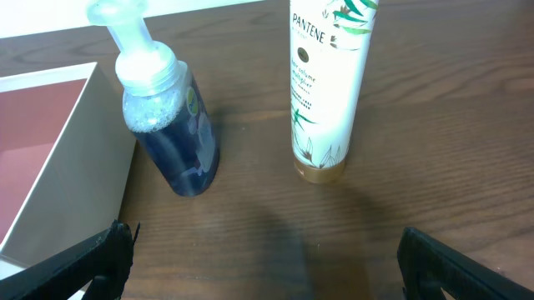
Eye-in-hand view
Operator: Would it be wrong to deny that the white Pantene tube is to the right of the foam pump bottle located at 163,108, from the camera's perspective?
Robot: yes
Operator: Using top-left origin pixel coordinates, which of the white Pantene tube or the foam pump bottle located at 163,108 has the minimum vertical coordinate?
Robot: the white Pantene tube
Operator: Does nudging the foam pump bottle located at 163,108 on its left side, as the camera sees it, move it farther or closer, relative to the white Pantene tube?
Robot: closer
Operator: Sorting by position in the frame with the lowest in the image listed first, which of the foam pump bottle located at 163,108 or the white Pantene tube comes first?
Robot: the foam pump bottle
